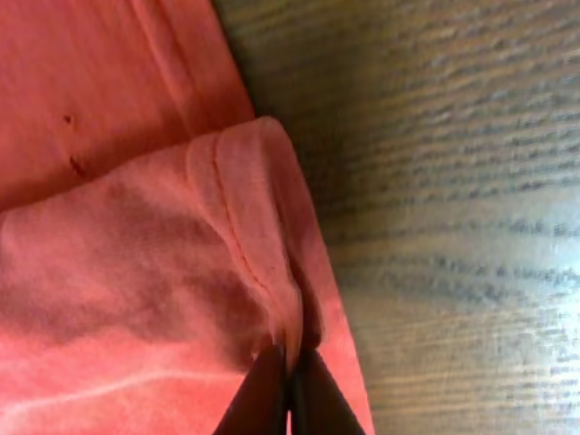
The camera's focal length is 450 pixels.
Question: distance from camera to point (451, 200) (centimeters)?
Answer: 8.9cm

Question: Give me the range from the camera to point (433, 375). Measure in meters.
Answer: 0.105m

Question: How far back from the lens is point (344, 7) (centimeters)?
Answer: 8.0cm

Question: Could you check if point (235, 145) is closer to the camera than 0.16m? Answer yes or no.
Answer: yes

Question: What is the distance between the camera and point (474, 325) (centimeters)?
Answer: 9.8cm

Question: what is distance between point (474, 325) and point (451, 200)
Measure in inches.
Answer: 1.2in

